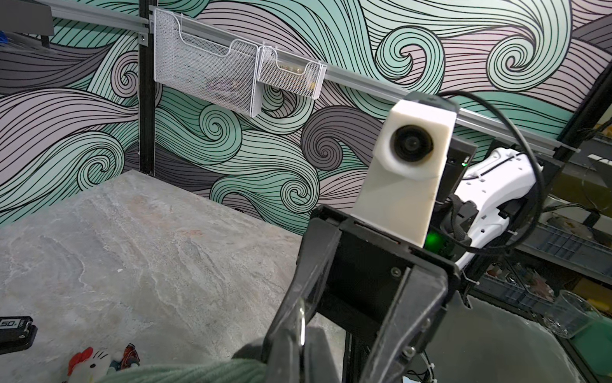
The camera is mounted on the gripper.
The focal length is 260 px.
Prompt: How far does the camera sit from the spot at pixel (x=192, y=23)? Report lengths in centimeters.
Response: Roughly 61.4 cm from the viewpoint.

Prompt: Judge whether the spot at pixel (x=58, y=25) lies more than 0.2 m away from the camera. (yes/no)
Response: yes

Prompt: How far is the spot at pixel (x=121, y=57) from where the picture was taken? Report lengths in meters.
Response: Depth: 0.655 m.

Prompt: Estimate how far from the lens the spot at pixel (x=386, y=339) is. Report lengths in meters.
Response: 0.118 m from the camera.

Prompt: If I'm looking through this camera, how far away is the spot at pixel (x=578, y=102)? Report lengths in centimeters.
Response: The depth is 55.8 cm.

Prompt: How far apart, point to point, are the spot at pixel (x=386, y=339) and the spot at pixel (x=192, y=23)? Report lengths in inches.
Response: That's roughly 28.6 in.

